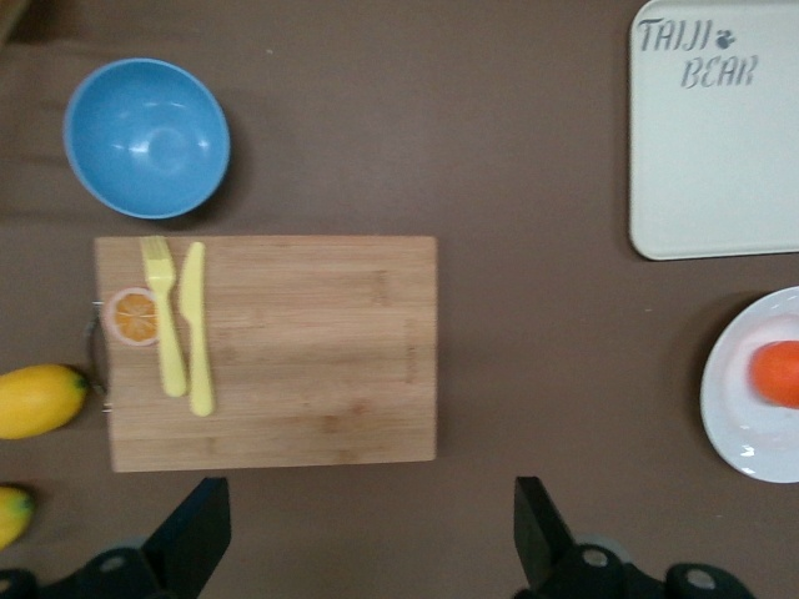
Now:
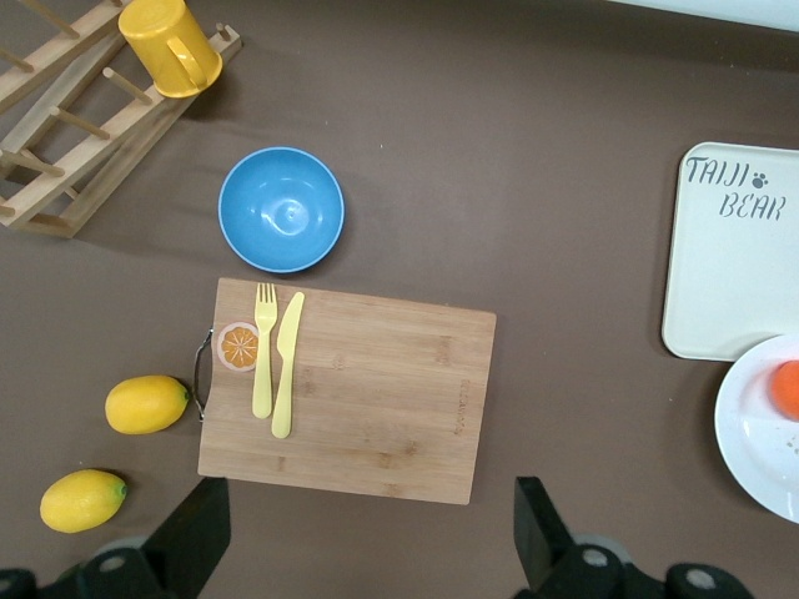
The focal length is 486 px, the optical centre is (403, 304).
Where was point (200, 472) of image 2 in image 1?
[117, 469]
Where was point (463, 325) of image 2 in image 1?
[398, 255]
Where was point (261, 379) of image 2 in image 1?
[169, 352]
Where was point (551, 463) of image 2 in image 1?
[522, 400]
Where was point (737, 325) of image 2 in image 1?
[714, 214]
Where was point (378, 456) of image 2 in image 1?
[322, 420]
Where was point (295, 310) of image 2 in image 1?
[195, 264]
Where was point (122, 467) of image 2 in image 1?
[19, 478]
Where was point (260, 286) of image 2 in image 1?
[147, 241]
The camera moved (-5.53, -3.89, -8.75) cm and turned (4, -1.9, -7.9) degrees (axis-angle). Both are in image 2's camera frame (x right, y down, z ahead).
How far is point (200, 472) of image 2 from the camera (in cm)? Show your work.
Same point in image 1: (117, 469)
Lens distortion: small
With the camera's turn undone = (117, 469) rotated by (-4, 1.9, 7.9) degrees = (110, 464)
Disparity in x = 110 - 200 = -90 px
Pixels from centre = 110 - 403 = -293 px
Depth = (focal length * move right - pixels from centre * move ahead) / disparity = (486 * (-5.53) - (-293) * (-8.75)) / (-90) = (-2687.58 - 2563.75) / (-90) = -5251.33 / (-90) = 58.3 cm
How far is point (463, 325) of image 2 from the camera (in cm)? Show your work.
Same point in image 1: (398, 255)
Lens distortion: small
With the camera's turn undone = (398, 255) rotated by (-4, 1.9, 7.9) degrees = (418, 290)
Disparity in x = 418 - 463 = -45 px
Pixels from centre = 418 - 403 = 15 px
Depth = (focal length * move right - pixels from centre * move ahead) / disparity = (486 * (-5.53) - 15 * (-8.75)) / (-45) = (-2687.58 - (-131.25)) / (-45) = -2556.33 / (-45) = 56.8 cm
